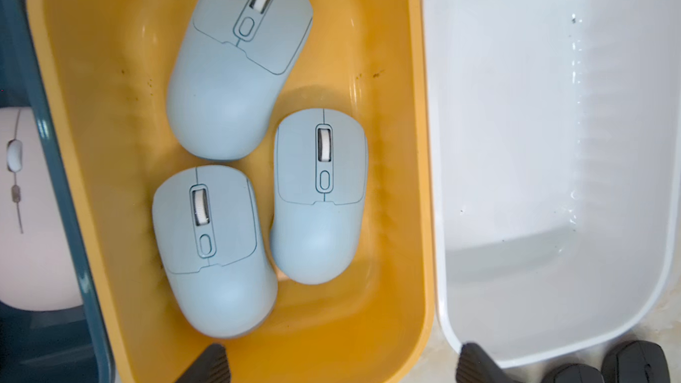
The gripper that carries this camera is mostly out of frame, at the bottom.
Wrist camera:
Left or right of the gripper: the yellow box located at (388, 89)?

Right.

Determine whether the white box located at (546, 142) is positioned to the right of the gripper in the frame. True or false?

True.

From the jaws, how far left or right is the dark blue box located at (40, 375)? (in metres)

0.189 metres to the left.

Tell me whether the jaws would still fall short of the dark blue box located at (40, 375) once pushed 0.2 metres along their axis. True or false?

False.

what's the forward distance to the white box located at (546, 142) from the fingertips along the approach axis
(in metres)

0.177 metres.

